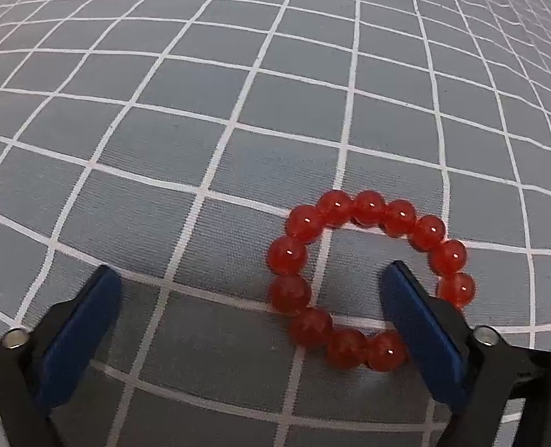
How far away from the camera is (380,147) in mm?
143

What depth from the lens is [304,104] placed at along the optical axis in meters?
0.150

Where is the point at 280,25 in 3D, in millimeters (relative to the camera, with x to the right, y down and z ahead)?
(5, -118, 178)

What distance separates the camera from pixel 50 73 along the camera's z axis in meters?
0.147

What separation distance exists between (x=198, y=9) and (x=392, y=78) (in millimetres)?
130

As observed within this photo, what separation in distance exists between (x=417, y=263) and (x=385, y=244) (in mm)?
15

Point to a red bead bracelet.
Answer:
(368, 277)

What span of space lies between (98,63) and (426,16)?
23.8 centimetres

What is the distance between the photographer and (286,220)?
121mm

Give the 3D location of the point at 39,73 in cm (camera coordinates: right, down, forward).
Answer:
(-13.7, -8.3, 14.6)

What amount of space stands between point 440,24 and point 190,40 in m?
0.189

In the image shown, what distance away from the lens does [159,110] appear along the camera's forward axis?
0.140m

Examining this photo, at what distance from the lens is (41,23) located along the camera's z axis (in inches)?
6.72

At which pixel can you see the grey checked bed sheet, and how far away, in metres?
(253,50), 0.164 metres

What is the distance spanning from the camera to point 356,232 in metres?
0.124

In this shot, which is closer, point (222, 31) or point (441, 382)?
point (441, 382)

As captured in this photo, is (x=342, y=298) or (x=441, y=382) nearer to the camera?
(x=441, y=382)

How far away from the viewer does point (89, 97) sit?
14.0 cm
